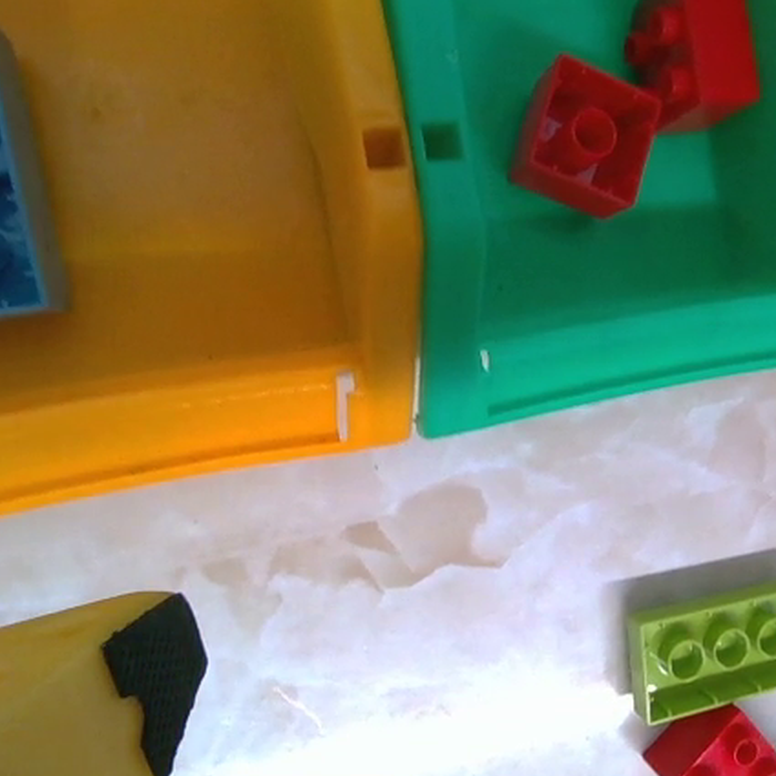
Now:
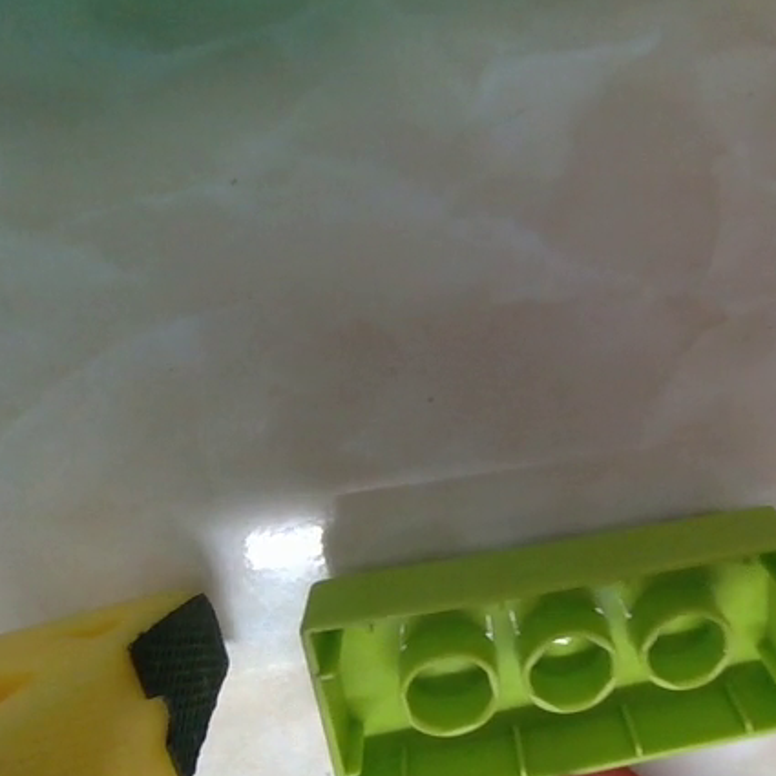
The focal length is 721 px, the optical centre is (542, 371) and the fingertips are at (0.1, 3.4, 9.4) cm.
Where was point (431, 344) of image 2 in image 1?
[668, 511]
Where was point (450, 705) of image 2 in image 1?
[685, 666]
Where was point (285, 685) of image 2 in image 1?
[604, 672]
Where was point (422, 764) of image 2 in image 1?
[674, 697]
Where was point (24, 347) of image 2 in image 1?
[529, 516]
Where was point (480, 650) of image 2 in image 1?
[696, 639]
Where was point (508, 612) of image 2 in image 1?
[701, 624]
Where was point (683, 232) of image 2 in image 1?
[754, 465]
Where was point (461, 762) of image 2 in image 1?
[689, 696]
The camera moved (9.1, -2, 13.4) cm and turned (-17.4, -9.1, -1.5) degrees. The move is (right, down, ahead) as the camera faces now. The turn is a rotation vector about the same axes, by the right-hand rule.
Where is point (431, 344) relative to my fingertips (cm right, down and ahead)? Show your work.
Match in image 1: (668, 511)
Lens distortion: small
With the camera's turn undone = (668, 511) rotated by (17.4, 9.1, 1.5) degrees = (788, 296)
Shift in x = 788 - 431 = 357 px
Pixels from centre = 788 - 542 = 246 px
Depth = (focal length * move right - pixels from centre * move ahead) / shift = (721 * 9.1 - 246 * 13.4) / 357 = (6561.1 - 3296.4) / 357 = 3264.7 / 357 = 9.1 cm
Right of the camera = (x - centre x) * depth / focal length = (431 - 542) * 9.1 / 721 = -1.4 cm
Down from the camera = (y - centre y) * depth / focal length = (344 - 371) * 9.1 / 721 = -0.3 cm
From the fingertips = (right, down, depth) - fingertips = (-1.4, -0.3, 9.1) - (0.1, 3.4, 9.4) = (-1.5, -3.7, -0.3) cm
Would the fingertips close on that exact spot? no
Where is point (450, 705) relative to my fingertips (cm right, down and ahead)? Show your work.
Match in image 1: (685, 666)
Lens distortion: small
With the camera's turn undone = (685, 666) rotated by (17.4, 9.1, 1.5) degrees = (789, 444)
Shift in x = 789 - 450 = 339 px
Pixels from centre = 789 - 542 = 247 px
Depth = (focal length * move right - pixels from centre * move ahead) / shift = (721 * 9.1 - 247 * 13.4) / 339 = (6561.1 - 3309.8) / 339 = 3251.3 / 339 = 9.6 cm
Right of the camera = (x - centre x) * depth / focal length = (450 - 542) * 9.6 / 721 = -1.2 cm
Down from the camera = (y - centre y) * depth / focal length = (705 - 371) * 9.6 / 721 = 4.4 cm
From the fingertips = (right, down, depth) - fingertips = (-1.2, 4.4, 9.6) - (0.1, 3.4, 9.4) = (-1.3, 1.0, 0.2) cm
Would the fingertips close on that exact spot? maybe
